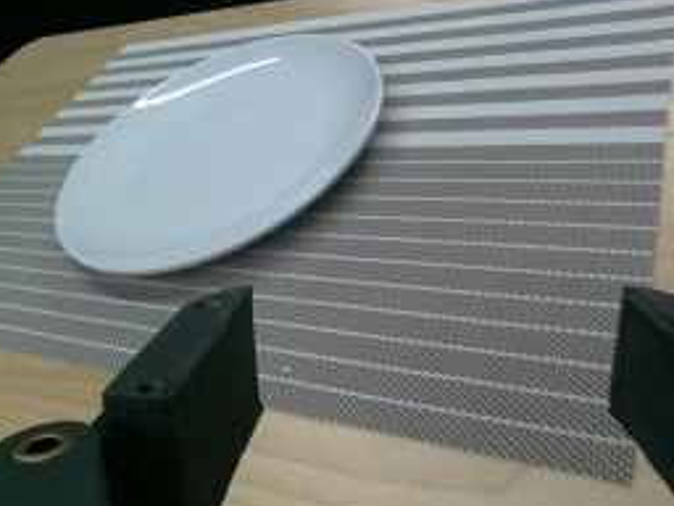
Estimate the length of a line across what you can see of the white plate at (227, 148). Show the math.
Real size: about 19.6 cm
Edges: (58, 236), (378, 76)
Apparent size = sqrt((378 - 58)^2 + (236 - 76)^2) = 358 px
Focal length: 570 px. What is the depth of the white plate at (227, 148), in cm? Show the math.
Distance = focal length * real size / apparent size = 570 * 19.6 / 358 = 31.2 cm
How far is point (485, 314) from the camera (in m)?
0.217
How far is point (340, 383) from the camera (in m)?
0.218
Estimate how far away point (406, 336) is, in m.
0.222
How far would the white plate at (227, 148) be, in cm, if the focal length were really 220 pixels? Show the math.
Distance = focal length * real size / apparent size = 220 * 19.6 / 358 = 12.0 cm
